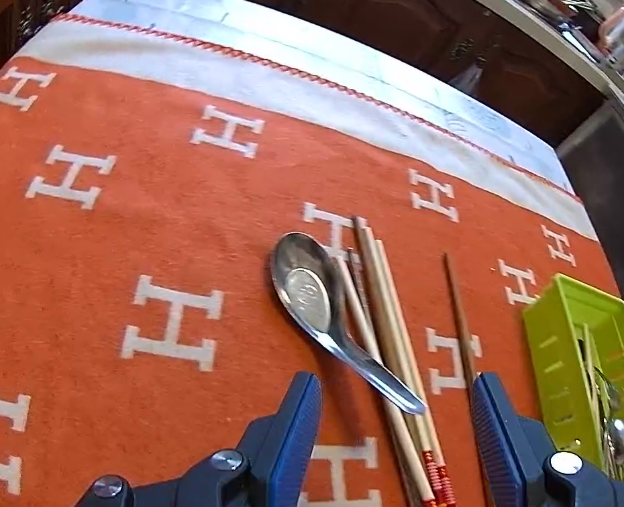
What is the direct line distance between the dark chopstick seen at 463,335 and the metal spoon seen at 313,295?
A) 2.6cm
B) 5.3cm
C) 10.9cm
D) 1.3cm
C
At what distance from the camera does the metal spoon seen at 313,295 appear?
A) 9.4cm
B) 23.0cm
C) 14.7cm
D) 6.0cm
B
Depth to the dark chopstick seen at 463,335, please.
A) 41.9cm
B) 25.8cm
B
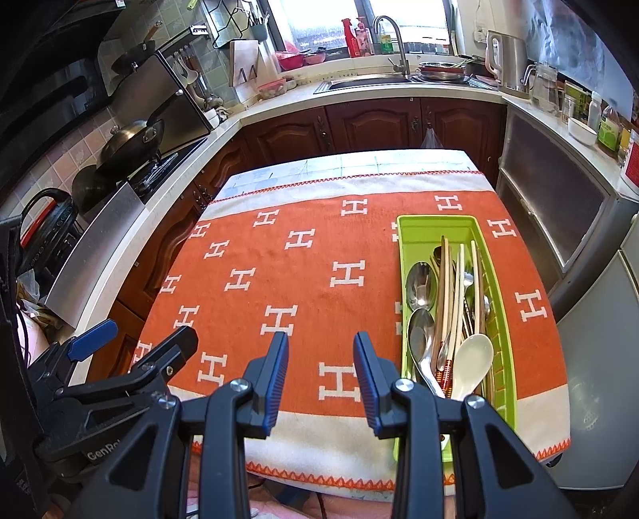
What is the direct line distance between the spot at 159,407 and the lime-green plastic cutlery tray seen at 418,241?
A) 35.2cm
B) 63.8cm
A
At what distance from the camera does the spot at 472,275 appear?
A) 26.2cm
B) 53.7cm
A
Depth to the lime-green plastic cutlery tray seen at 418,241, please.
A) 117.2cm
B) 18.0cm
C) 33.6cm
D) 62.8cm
C
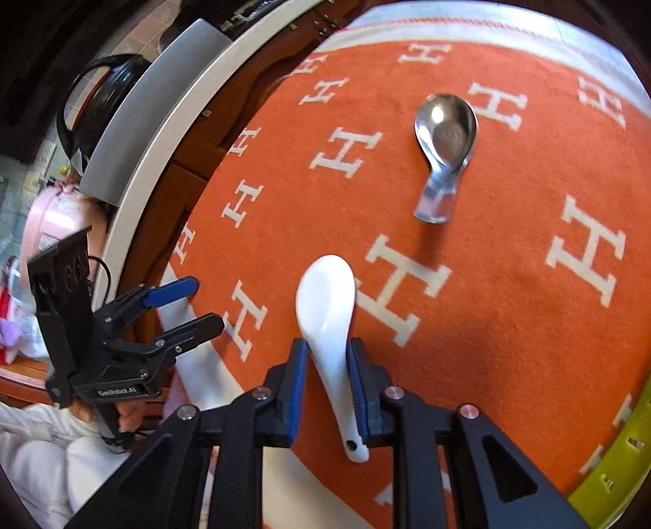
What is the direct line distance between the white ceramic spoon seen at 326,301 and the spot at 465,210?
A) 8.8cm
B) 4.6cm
A
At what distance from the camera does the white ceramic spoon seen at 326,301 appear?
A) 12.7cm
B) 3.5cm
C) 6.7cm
A
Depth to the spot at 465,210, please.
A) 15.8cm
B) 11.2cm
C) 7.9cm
B
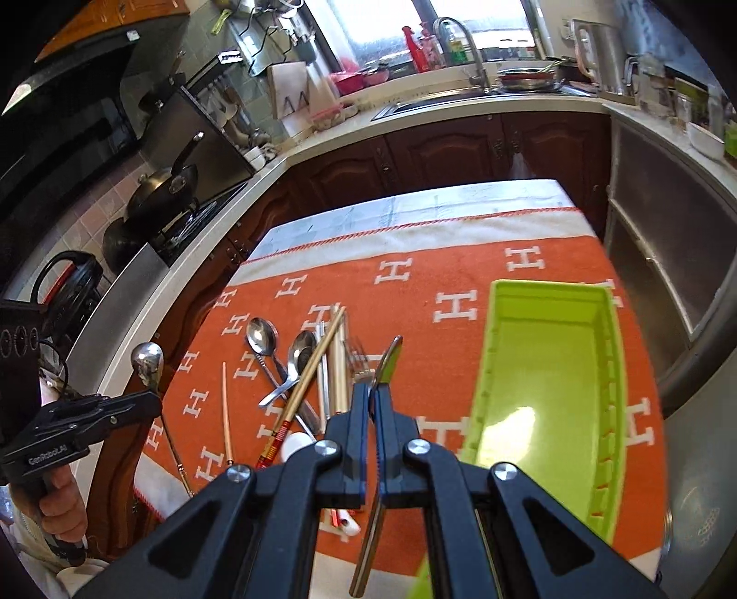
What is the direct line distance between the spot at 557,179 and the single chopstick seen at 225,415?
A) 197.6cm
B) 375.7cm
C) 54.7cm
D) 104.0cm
D
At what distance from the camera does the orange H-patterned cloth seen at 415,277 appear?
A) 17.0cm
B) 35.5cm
B
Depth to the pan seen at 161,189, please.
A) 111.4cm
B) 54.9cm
B
